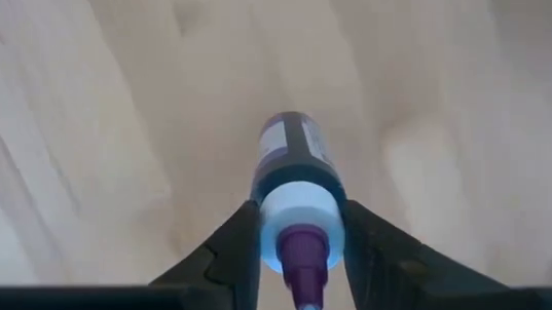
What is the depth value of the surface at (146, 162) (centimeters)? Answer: Somewhere near 20.6 centimeters.
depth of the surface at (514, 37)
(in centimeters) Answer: About 20.9 centimeters from the camera.
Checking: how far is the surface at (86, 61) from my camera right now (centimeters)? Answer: About 20.3 centimeters.
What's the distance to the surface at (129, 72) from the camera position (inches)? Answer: Somewhere near 8.0 inches.
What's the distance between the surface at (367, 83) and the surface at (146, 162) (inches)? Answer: Roughly 5.8 inches.
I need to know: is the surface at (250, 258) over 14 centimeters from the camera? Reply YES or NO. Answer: NO
